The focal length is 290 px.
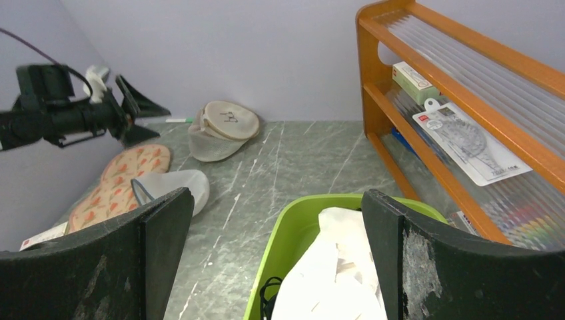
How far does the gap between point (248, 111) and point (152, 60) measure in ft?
1.061

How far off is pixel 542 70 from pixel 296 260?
43.3 centimetres

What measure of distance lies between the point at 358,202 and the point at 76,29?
36.22 inches

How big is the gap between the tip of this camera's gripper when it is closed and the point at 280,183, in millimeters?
530

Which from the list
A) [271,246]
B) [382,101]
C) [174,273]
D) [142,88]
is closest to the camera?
[174,273]

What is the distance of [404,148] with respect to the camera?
0.660m

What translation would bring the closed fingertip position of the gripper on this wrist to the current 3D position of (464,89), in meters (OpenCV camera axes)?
(0.199, -0.094, 0.165)

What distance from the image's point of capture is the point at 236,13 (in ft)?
2.197

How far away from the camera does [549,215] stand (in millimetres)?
341

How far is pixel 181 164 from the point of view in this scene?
81.7 centimetres

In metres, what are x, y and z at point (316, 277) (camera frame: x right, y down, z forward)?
(0.038, 0.157, 0.383)

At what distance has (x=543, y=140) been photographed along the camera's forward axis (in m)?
0.244

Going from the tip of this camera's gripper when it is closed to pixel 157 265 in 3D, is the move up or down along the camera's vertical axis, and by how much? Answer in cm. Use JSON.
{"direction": "down", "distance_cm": 2.2}

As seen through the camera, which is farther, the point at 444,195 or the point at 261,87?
the point at 261,87

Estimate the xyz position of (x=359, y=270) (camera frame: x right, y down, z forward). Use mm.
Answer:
(97, 150, 388)

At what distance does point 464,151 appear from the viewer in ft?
1.378

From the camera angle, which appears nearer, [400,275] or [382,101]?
[400,275]

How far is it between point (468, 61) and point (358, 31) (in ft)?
0.729

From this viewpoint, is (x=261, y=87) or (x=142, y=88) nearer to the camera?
(x=261, y=87)

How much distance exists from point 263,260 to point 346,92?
466 mm

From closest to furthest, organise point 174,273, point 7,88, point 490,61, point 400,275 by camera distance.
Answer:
point 400,275, point 174,273, point 490,61, point 7,88

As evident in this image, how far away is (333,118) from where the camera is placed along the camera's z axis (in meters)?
0.799

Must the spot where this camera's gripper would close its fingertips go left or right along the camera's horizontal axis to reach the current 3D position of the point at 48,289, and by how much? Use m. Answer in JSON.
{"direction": "left", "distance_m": 0.045}

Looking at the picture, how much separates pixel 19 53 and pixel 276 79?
0.639m

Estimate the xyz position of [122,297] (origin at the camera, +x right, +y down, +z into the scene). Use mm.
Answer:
(-50, 42, 87)

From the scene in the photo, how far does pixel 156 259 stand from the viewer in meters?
0.108

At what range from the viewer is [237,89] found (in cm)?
82.9
